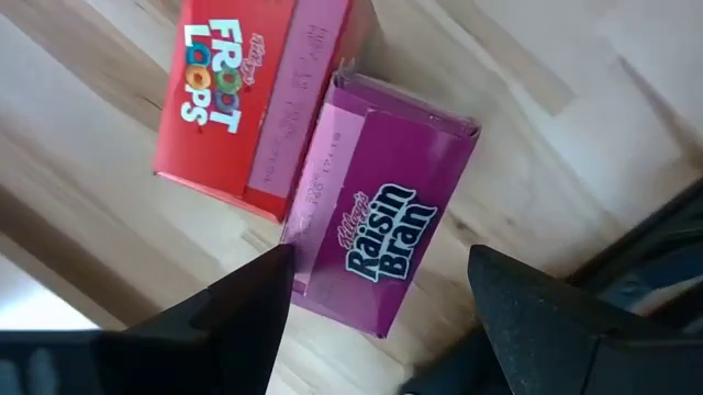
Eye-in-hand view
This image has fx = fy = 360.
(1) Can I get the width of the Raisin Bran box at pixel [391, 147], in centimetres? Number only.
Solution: 3.8
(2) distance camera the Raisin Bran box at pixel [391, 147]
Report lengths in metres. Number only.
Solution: 0.088
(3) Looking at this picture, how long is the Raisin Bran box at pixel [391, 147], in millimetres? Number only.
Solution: 66
